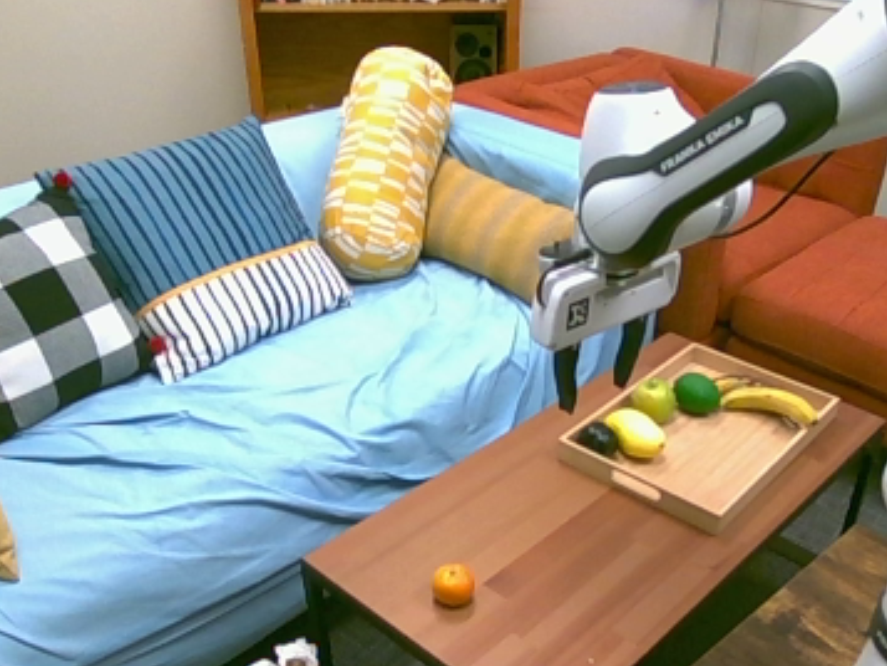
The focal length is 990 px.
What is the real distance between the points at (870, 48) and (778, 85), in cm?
6.7
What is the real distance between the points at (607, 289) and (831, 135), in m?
0.333
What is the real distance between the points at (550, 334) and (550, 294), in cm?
4.1
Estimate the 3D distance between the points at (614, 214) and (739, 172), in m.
0.117
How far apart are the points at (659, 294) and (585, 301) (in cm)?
12.1
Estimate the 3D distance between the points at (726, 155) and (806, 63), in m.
0.087
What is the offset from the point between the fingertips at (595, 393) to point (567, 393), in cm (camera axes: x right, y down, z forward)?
-3.5, 0.2, -4.3
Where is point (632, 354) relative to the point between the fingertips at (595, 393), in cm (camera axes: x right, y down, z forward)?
4.2, -4.6, -0.7
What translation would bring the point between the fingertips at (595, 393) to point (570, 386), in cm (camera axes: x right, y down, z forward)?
-3.3, -0.5, -5.4
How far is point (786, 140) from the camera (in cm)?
75.2
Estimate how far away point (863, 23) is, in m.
0.717
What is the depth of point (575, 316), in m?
1.027
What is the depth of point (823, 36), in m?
0.737
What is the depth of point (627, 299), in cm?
107.3
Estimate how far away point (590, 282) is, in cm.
101.6
